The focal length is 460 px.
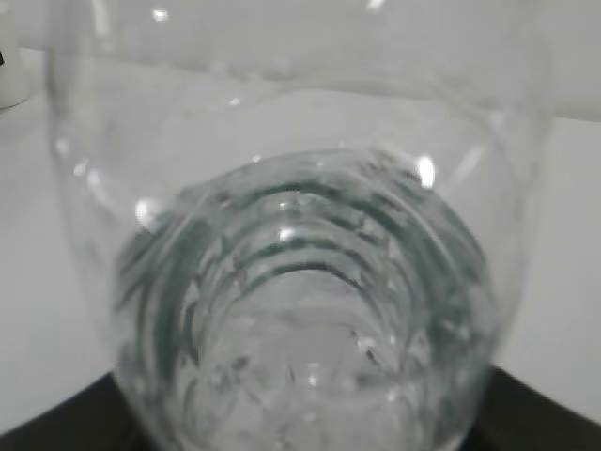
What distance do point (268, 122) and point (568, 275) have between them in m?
0.284

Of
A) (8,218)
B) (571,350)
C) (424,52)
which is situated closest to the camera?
(571,350)

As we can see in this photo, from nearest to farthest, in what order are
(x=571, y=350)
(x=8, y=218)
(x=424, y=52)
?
(x=571, y=350) < (x=8, y=218) < (x=424, y=52)

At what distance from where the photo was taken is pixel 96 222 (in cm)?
33.2

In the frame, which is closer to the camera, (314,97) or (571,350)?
(571,350)

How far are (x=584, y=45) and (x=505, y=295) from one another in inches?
10.41

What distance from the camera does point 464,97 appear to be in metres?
0.473

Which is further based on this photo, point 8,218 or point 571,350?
point 8,218

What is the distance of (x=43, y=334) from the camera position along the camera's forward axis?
0.838 ft

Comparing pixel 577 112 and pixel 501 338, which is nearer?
pixel 501 338

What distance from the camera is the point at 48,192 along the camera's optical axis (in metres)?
0.367

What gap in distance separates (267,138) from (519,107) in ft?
0.837

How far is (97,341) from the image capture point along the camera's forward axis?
0.821 ft

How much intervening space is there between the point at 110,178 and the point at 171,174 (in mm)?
48

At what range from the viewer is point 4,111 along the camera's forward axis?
0.489 m

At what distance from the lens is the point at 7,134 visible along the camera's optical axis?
0.446m

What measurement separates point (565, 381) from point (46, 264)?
1.001ft

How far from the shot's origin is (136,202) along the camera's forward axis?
1.143 feet

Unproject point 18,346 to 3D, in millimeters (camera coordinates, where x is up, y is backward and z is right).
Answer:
(-74, -250, -153)

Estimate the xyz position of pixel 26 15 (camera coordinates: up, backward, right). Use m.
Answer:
(0.239, -0.573, -0.341)

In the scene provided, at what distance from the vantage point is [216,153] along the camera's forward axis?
0.404m

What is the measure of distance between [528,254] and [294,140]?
0.216 metres

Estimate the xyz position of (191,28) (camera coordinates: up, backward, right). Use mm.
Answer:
(200, -516, -124)
